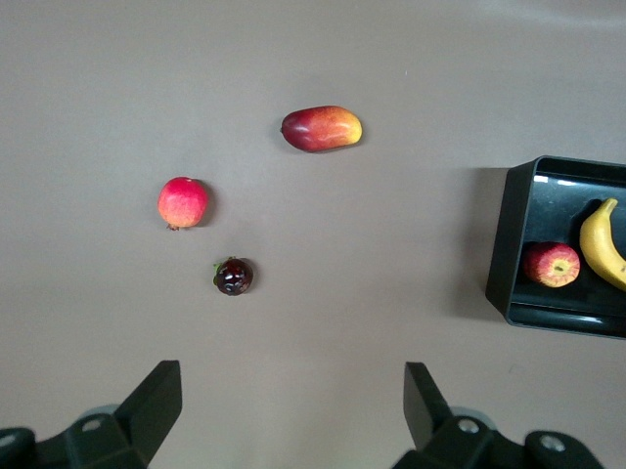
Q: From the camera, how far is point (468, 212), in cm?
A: Roughly 62.2 cm.
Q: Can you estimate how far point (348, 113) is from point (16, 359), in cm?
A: Roughly 74.3 cm.
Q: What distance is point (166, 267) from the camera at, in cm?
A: Roughly 66.0 cm.
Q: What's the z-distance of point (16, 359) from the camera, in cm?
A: Roughly 69.7 cm.
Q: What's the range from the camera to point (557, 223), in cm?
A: Roughly 61.5 cm.
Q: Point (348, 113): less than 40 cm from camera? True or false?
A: False.
